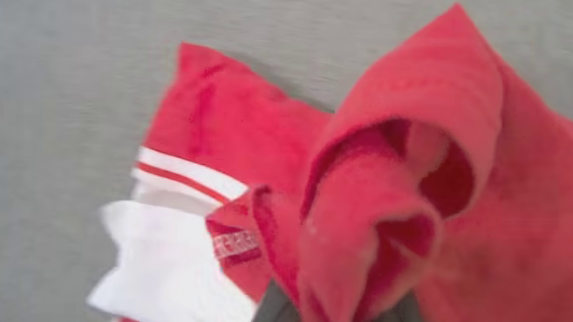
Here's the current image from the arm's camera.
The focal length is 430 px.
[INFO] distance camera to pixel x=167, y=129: 23.0 centimetres
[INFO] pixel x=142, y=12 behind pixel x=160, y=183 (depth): 7.7 centimetres
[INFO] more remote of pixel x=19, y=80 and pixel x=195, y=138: Pixel x=19, y=80
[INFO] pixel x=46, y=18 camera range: 33.9 centimetres
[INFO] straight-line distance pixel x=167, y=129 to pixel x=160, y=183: 2.9 centimetres
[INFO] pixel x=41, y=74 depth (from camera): 31.8 centimetres
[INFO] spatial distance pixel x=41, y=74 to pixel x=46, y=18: 5.1 centimetres
